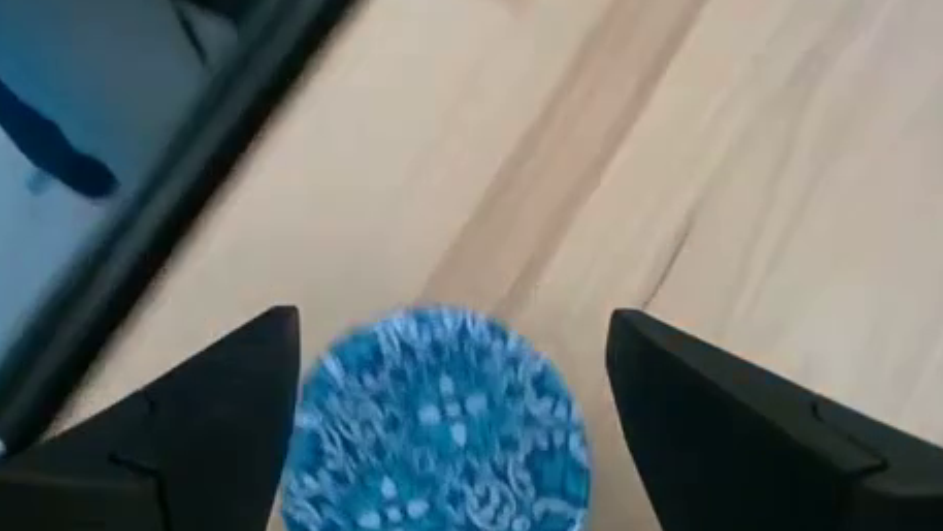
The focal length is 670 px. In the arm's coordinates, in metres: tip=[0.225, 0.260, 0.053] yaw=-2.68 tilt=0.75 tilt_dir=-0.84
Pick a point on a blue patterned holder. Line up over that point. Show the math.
Blue patterned holder: pixel (436, 476)
Going straight down, the gripper lands at: (481, 359)
Gap right in the picture ≈ -0.009 m
Gap up in the picture ≈ -0.021 m
Picture right, in the arm's axes = (cos(yaw), sin(yaw)) = (cos(-2.68), sin(-2.68)) = (-0.895, -0.445)
Picture up, in the arm's axes = (-sin(yaw), cos(yaw)) = (0.445, -0.895)
Move = gap right × picture right + gap up × picture up = -0.009 × (-0.895, -0.445) + (-0.021) × (0.445, -0.895) = (-0.001, 0.023) m
Goal = tip + move = (0.225, 0.260) + (-0.001, 0.023) = (0.224, 0.283) m
Length of the move = √((-0.001)² + 0.023²) = 0.023 m
Lined up already (within 0.02 m)? 0.023 ≥ 0.02, so no
